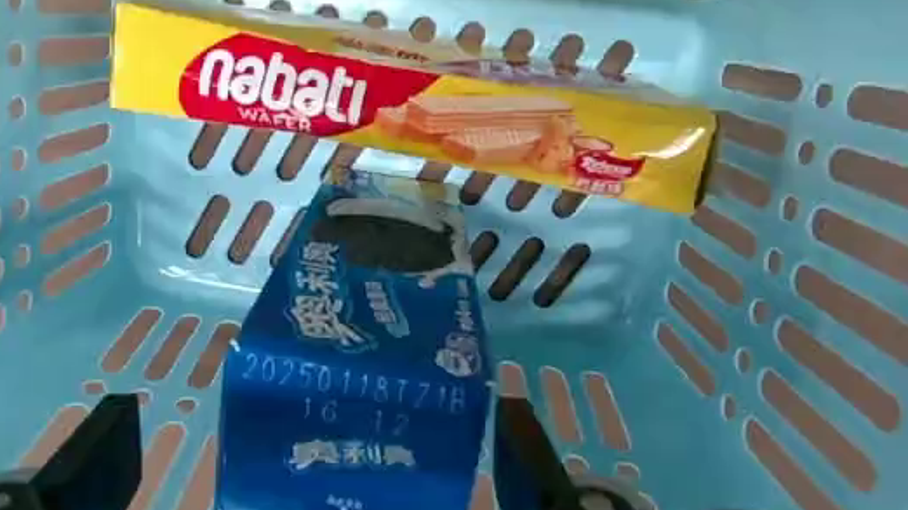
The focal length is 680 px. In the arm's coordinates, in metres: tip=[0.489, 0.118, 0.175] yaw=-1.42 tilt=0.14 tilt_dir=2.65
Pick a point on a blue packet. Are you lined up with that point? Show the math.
Blue packet: pixel (360, 378)
Going straight down, the gripper lands at: (320, 413)
Offset right in the image ≈ 0.009 m
Offset up in the image ≈ 0.009 m
Image right, in the arm's axes = (cos(yaw), sin(yaw)) = (cos(-1.42), sin(-1.42)) = (0.150, -0.989)
Image up, in the arm's axes = (-sin(yaw), cos(yaw)) = (0.989, 0.150)
Move = offset right * image right + offset up * image up = 0.009 * (0.150, -0.989) + 0.009 * (0.989, 0.150) = (0.010, -0.008) m
New position = tip + move = (0.489, 0.118) + (0.010, -0.008) = (0.499, 0.110) m
Length of the move = sqrt(0.010^2 + (-0.008)^2) = 0.013 m
Lined up (within 0.02 m)? 0.013 < 0.02, so yes
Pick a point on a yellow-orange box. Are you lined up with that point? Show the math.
Yellow-orange box: pixel (407, 105)
Going straight down, the gripper lands at: (320, 413)
Offset right in the image ≈ 0.017 m
Offset up in the image ≈ 0.062 m
Image right, in the arm's axes = (cos(yaw), sin(yaw)) = (cos(-1.42), sin(-1.42)) = (0.150, -0.989)
Image up, in the arm's axes = (-sin(yaw), cos(yaw)) = (0.989, 0.150)
Move = offset right * image right + offset up * image up = 0.017 * (0.150, -0.989) + 0.062 * (0.989, 0.150) = (0.064, -0.008) m
New position = tip + move = (0.489, 0.118) + (0.064, -0.008) = (0.553, 0.110) m
Length of the move = sqrt(0.064^2 + (-0.008)^2) = 0.064 m
Lined up (within 0.02 m)? 0.064 >= 0.02, so no
